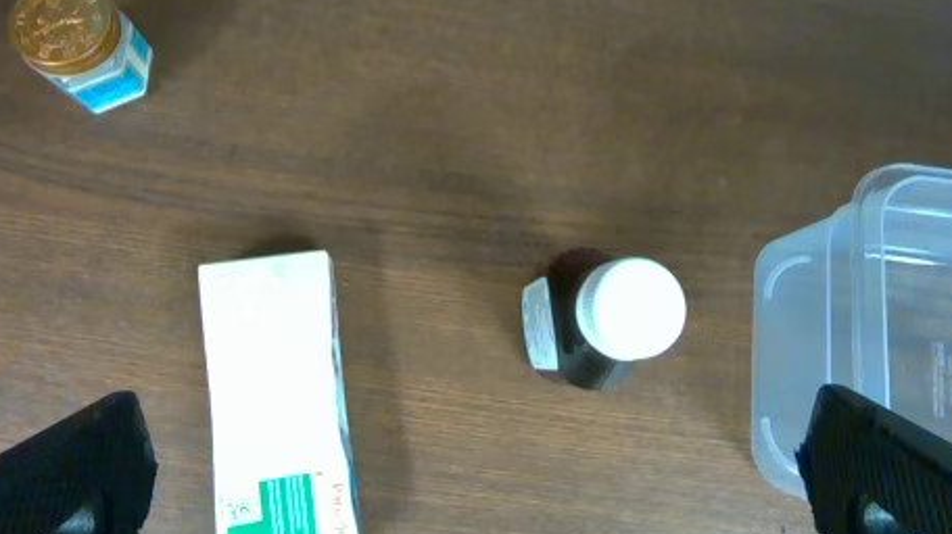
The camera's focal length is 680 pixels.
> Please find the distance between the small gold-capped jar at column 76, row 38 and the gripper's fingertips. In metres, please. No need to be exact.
Something like 0.25 m.
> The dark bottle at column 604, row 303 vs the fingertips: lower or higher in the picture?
The dark bottle at column 604, row 303 is higher in the picture.
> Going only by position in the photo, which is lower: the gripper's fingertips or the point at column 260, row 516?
The point at column 260, row 516 is lower in the photo.
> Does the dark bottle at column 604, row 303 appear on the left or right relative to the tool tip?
Looks like right.
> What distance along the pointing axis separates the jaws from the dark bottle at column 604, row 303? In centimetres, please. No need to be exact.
Close to 9 cm.
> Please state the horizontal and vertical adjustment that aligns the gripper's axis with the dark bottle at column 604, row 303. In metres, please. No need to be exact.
Move the gripper 0.04 m right and 0.05 m down.
